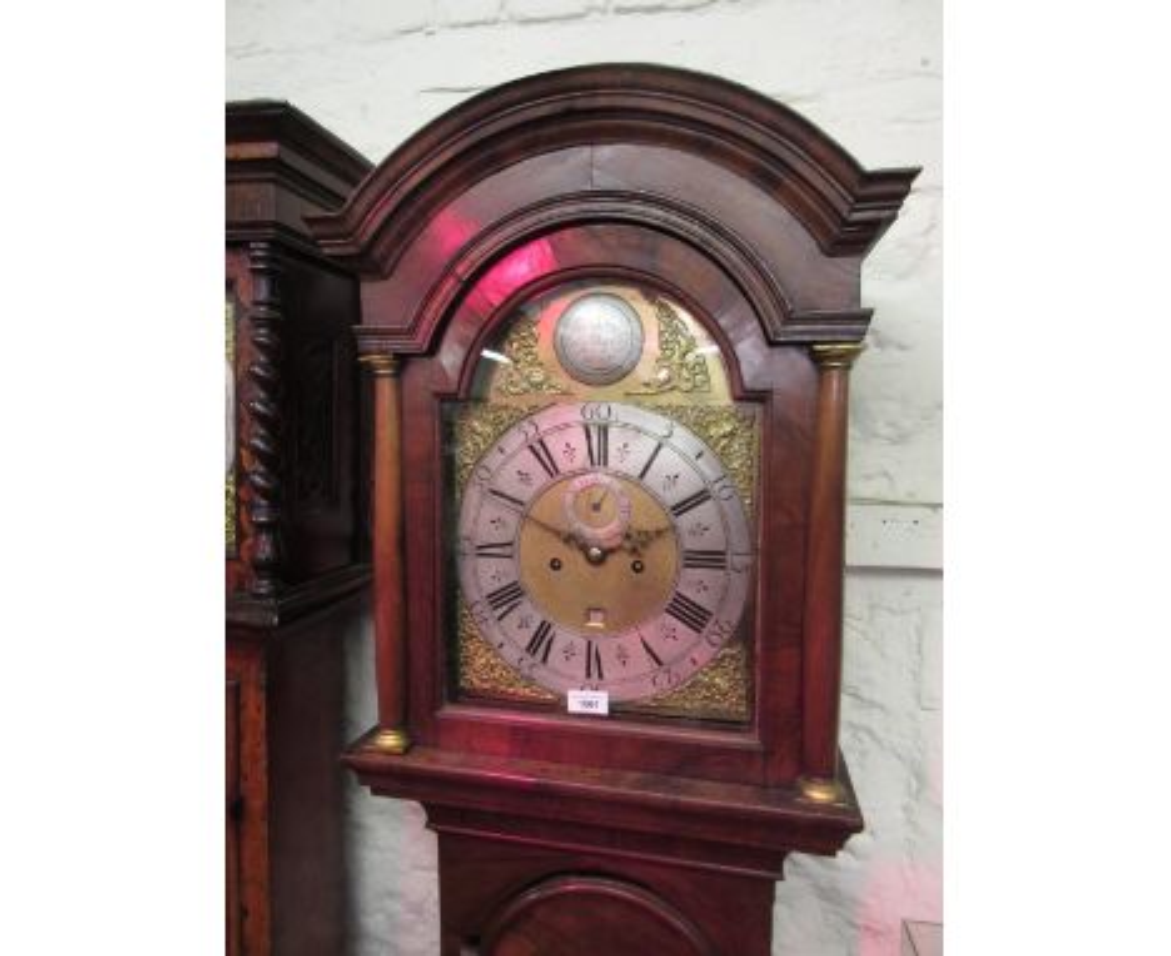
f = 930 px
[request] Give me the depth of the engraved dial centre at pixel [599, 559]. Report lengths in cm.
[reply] 94.6
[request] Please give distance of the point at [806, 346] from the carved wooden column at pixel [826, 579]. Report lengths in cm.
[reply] 22.2
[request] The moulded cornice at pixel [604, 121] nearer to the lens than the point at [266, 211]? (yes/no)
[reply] Yes
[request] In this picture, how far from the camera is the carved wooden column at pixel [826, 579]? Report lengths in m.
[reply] 0.885
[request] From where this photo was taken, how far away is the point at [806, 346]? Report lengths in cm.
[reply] 87.6
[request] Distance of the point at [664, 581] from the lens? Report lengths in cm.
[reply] 93.3
